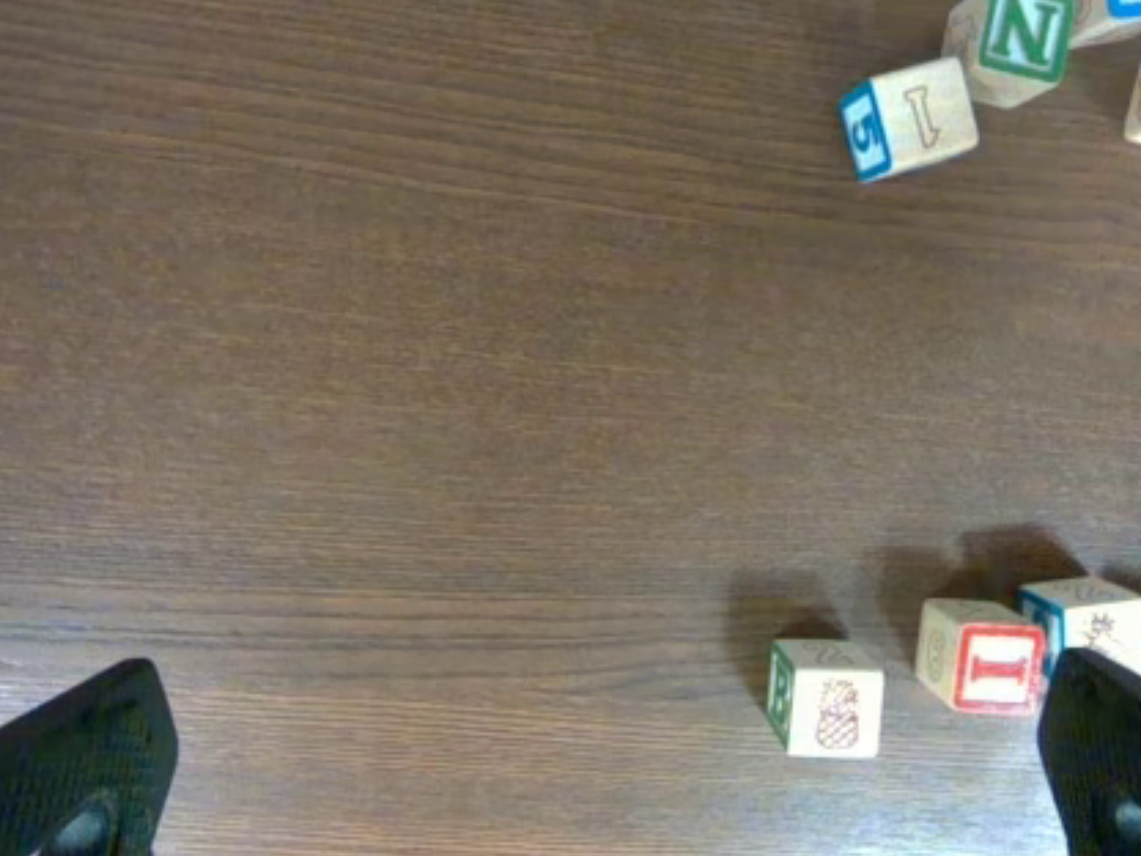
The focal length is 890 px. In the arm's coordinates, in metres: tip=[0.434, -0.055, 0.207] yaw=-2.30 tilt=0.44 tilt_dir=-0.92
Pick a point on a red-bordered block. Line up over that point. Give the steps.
Red-bordered block: at (999, 659)
Spot straight below the gripper: (556, 474)
Error right in the picture ≈ 0.148 m
Error up in the picture ≈ -0.059 m
Picture right, in the arm's axes = (cos(yaw), sin(yaw)) = (cos(-2.30), sin(-2.30)) = (-0.666, -0.746)
Picture up, in the arm's axes = (-sin(yaw), cos(yaw)) = (0.746, -0.666)
Move = error right × picture right + error up × picture up = 0.148 × (-0.666, -0.746) + (-0.059) × (0.746, -0.666) = (-0.143, -0.071) m
Goal = tip + move = (0.434, -0.055) + (-0.143, -0.071) = (0.291, -0.126) m
Length of the move = √((-0.143)² + (-0.071)²) = 0.160 m
Lined up before the move (within 0.02 m)? 0.160 ≥ 0.02, so no
